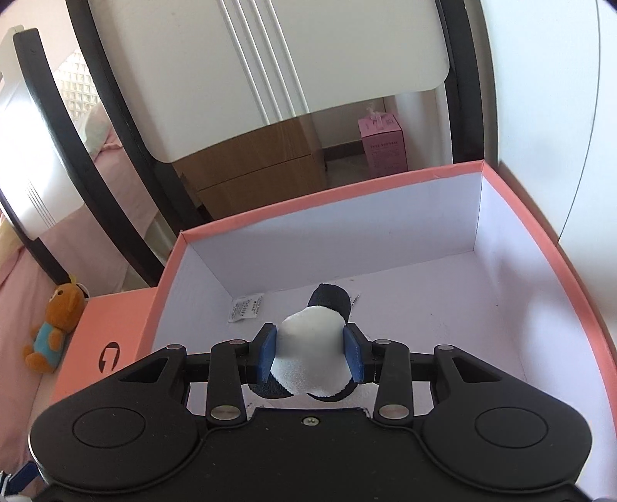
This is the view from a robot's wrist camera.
Q1. In terms of distance to the camera, which is greater: the spot at x=488, y=245 or the open pink box located at x=513, y=216?
A1. The spot at x=488, y=245

Q2. is the black-and-white plush closer than 7 cm to the camera
Write 1 for yes and 0 for no.
A2. 0

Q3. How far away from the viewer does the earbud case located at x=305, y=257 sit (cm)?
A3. No earbud case in view

